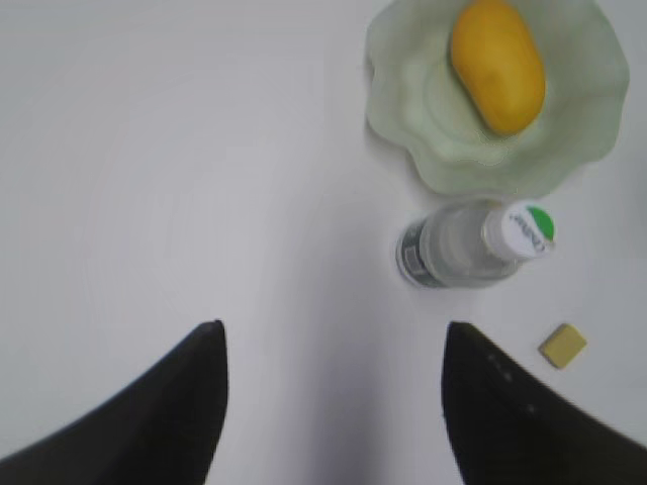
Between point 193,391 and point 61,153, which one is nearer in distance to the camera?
point 193,391

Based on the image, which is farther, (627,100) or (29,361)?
(627,100)

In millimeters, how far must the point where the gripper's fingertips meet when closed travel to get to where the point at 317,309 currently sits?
293

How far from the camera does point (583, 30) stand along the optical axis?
0.416 m

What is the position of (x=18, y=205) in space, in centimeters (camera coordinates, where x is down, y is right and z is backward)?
(-1.5, -24.7, -40.7)

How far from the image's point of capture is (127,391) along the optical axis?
8.6 centimetres

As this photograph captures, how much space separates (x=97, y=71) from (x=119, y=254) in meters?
0.159

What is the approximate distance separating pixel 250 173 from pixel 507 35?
0.775ft

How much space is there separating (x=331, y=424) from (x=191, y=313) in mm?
143

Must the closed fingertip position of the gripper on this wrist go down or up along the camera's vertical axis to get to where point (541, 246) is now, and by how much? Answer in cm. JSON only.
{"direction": "up", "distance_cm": 2.1}

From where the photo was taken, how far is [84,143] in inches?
16.46

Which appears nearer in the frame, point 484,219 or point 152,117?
point 484,219

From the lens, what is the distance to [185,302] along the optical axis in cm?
40.5

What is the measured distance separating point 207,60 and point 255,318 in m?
0.227

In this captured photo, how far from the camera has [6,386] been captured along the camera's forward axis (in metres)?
0.387

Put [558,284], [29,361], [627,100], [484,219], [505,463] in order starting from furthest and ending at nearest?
[627,100] → [558,284] → [29,361] → [484,219] → [505,463]

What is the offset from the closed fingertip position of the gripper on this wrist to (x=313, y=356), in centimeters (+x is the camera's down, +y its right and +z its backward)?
(7.6, -1.0, -28.4)

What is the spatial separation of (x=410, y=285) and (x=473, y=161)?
0.122m

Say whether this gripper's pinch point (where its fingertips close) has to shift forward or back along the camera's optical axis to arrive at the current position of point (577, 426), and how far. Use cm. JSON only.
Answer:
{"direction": "back", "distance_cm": 4.5}

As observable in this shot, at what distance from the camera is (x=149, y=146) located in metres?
0.421

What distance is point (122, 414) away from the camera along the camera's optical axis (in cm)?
7.8

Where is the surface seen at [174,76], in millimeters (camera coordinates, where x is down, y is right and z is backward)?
(-128, -129, -432)

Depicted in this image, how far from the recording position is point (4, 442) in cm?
38.1

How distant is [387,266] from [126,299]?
0.704 feet

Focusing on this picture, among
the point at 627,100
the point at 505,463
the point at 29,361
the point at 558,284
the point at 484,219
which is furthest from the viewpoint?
the point at 627,100

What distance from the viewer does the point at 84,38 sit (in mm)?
431

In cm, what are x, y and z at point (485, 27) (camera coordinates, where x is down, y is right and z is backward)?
(-15.7, 13.0, -40.1)
